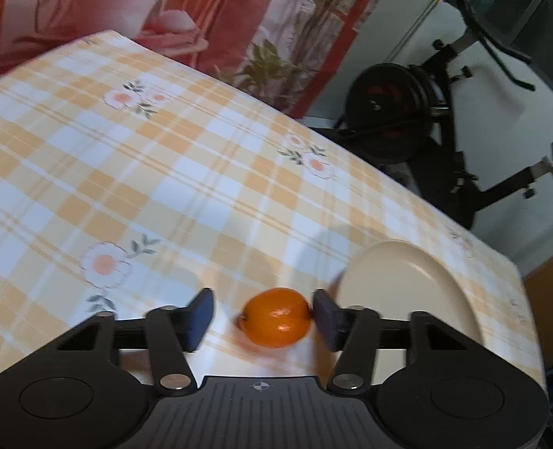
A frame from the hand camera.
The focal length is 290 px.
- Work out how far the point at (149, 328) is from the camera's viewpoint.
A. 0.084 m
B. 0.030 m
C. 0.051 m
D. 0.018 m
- A
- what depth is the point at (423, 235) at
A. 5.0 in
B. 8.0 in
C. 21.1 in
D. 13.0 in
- D
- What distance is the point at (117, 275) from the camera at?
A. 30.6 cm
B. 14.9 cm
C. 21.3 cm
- B
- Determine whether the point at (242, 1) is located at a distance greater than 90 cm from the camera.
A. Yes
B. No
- B
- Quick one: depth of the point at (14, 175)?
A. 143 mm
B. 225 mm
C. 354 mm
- A
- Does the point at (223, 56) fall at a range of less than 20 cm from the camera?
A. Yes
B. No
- B
